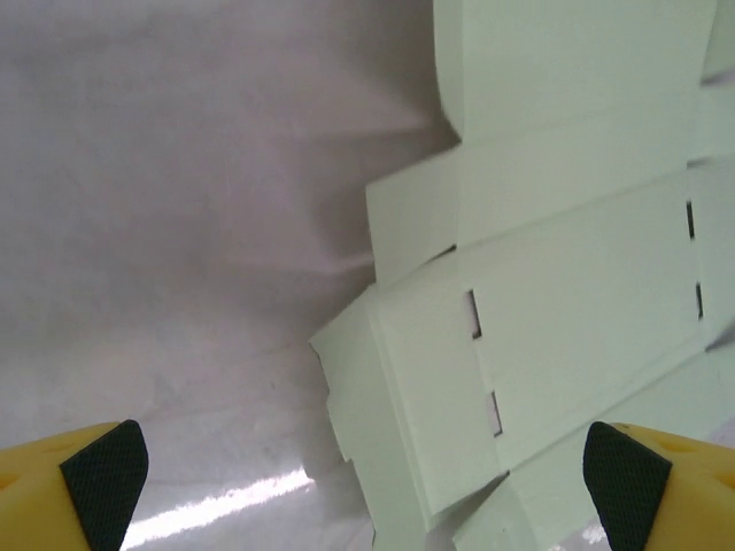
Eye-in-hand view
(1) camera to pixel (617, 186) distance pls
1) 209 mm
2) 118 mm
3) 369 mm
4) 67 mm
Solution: 1)
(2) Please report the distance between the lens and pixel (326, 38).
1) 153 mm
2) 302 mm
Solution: 1)
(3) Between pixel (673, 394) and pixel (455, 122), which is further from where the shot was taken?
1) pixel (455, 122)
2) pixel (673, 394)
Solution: 2)
